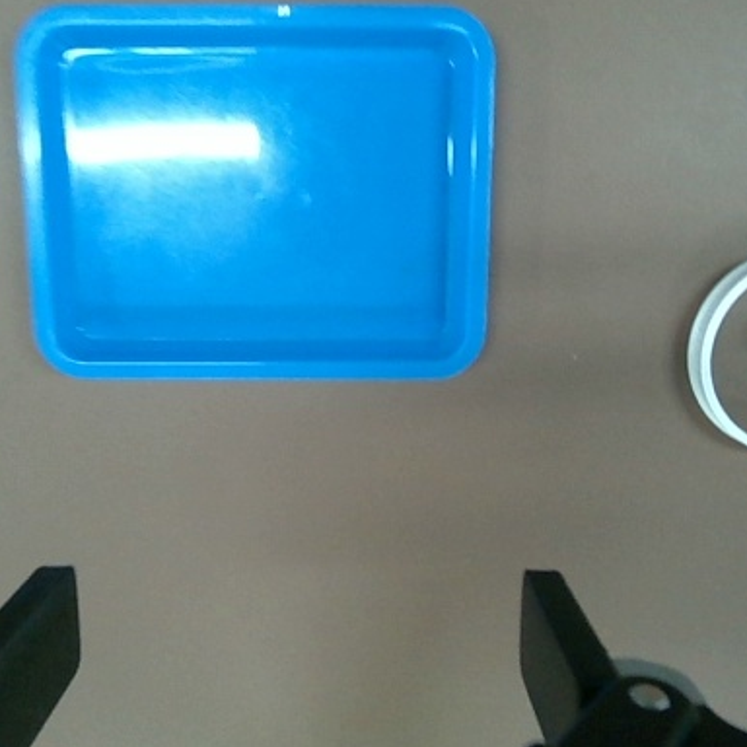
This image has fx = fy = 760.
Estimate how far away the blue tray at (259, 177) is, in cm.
55.0
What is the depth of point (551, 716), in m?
0.128
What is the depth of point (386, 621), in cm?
63.5
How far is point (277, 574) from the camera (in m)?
0.625
